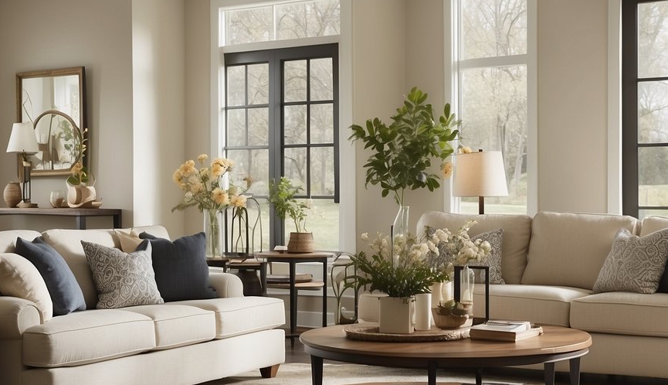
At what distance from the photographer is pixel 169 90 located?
819cm

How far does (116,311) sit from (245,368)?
935 mm

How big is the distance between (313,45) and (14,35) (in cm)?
268

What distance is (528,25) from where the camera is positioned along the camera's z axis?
729 centimetres

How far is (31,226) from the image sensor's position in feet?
26.8

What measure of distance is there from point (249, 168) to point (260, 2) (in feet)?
4.50

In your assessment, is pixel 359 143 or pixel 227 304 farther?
pixel 359 143

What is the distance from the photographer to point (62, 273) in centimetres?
474

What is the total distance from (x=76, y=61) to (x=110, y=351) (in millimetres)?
4188

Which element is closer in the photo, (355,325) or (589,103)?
(355,325)

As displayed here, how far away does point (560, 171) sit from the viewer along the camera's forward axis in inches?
282

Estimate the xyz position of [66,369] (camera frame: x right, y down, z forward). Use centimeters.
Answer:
(-118, 78, 425)

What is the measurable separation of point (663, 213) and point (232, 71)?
11.9ft

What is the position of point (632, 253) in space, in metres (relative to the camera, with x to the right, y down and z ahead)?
(1.70, 0.35, 5.67)

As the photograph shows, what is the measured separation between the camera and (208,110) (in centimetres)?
829

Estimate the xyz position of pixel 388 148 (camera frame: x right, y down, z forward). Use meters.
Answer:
(0.41, -0.34, 7.52)

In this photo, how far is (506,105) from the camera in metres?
7.45

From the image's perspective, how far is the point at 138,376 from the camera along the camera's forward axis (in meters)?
4.65

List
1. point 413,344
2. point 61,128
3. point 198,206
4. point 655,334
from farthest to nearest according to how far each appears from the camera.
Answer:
1. point 61,128
2. point 198,206
3. point 655,334
4. point 413,344

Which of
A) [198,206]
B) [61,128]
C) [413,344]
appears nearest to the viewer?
[413,344]

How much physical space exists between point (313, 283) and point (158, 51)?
2384mm

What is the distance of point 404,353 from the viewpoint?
392 centimetres
